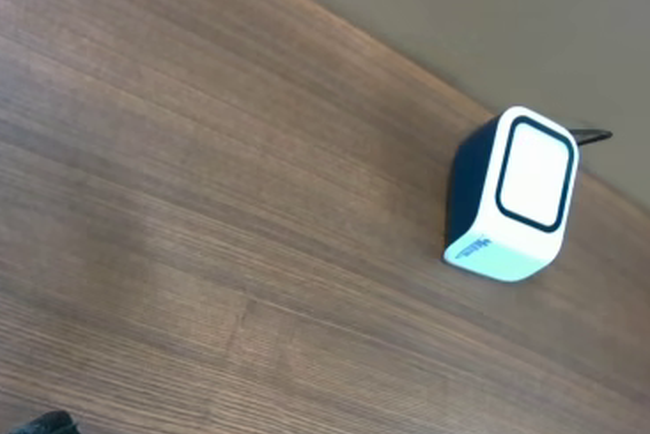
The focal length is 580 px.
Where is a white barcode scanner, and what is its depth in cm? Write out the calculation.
Location: (518, 158)
Edges: (489, 277), (543, 115)
Span in the image = sqrt((543 - 489)**2 + (277 - 115)**2) = 171 px
Real span ~ 14.0 cm
Distance from the camera = focal length * real span / span in the image = 580 * 14.0 / 171 = 47.5 cm
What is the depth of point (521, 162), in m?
0.458
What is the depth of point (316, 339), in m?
0.402
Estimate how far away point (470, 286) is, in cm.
49.2
